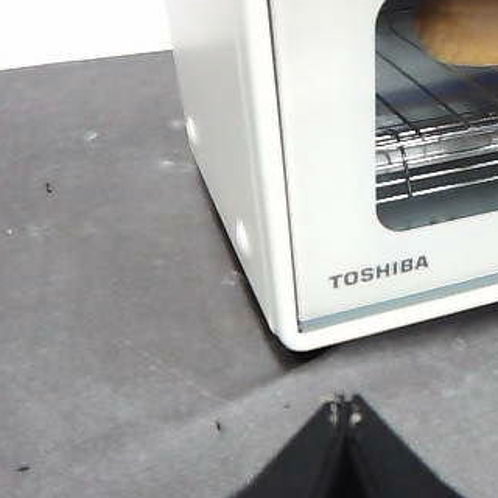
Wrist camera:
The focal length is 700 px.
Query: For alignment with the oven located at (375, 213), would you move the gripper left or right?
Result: For the oven located at (375, 213), it's right.
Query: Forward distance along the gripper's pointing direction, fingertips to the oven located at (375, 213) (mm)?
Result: 142 mm from the fingertips.
